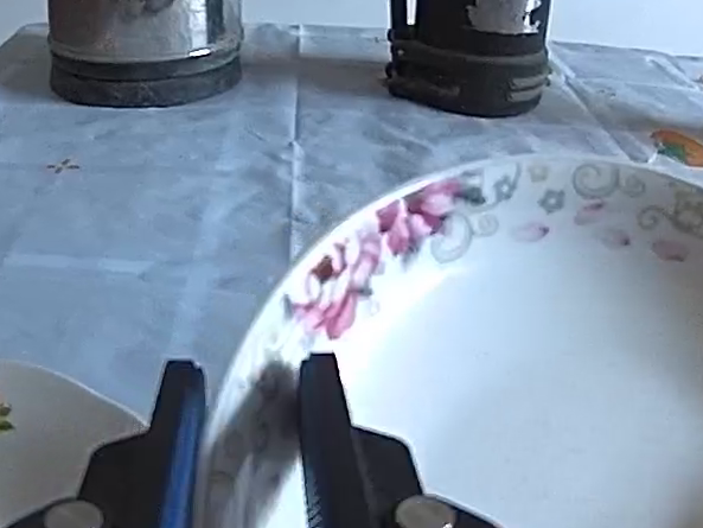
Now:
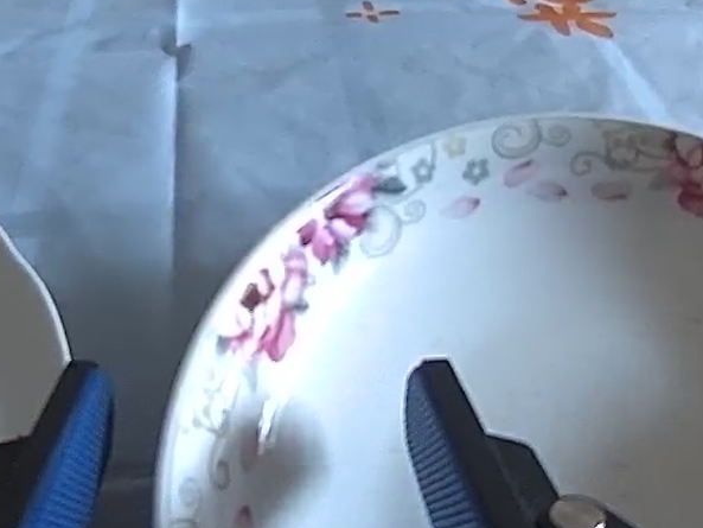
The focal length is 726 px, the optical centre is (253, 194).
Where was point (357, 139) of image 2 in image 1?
hidden
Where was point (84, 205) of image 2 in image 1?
hidden
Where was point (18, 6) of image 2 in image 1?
[152, 228]
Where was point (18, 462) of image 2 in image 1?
on the gripper
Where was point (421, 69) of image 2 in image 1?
hidden
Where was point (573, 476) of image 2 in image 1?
out of view
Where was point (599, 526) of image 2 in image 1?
on the gripper
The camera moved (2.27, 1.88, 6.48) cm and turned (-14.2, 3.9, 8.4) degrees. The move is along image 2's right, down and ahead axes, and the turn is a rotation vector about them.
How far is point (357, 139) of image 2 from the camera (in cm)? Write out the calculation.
Match in image 1: hidden, so can't triangulate
Estimated depth ≈ 22.3 cm
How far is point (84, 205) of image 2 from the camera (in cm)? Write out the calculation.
Match in image 1: hidden, so can't triangulate
Estimated depth ≈ 21.0 cm
